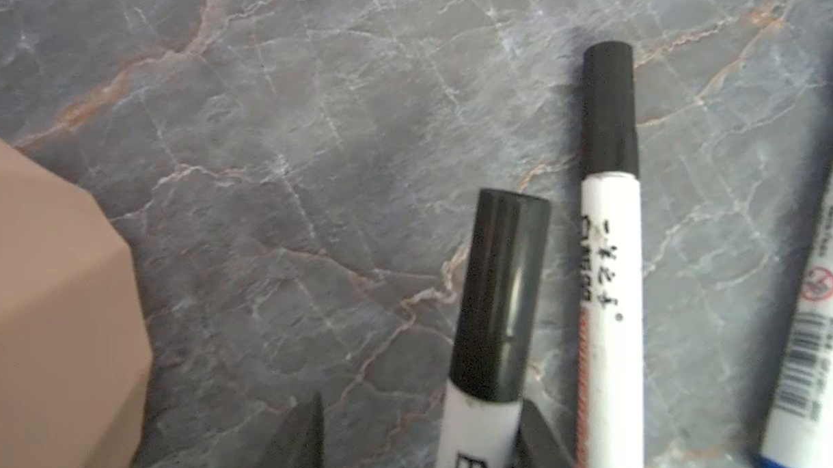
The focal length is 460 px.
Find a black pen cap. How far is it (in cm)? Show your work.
Position in the image: (503, 274)
Endpoints: (463, 290), (536, 302)
Size in pixels = sqrt((536 - 463)^2 + (302 - 290)^2) = 74 px
Physical size: about 1.2 cm
Distance = focal length * physical size / size in pixels = 460 * 1.2 / 74 = 7.5 cm
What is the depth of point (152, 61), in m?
0.129
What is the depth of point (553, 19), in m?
0.137
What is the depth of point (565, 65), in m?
0.134
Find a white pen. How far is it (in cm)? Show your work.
Position in the image: (608, 459)
Endpoints: (580, 301), (641, 300)
Size in pixels = sqrt((641 - 580)^2 + (301 - 300)^2) = 61 px
Physical size: about 1.4 cm
Distance = focal length * physical size / size in pixels = 460 * 1.4 / 61 = 10.6 cm
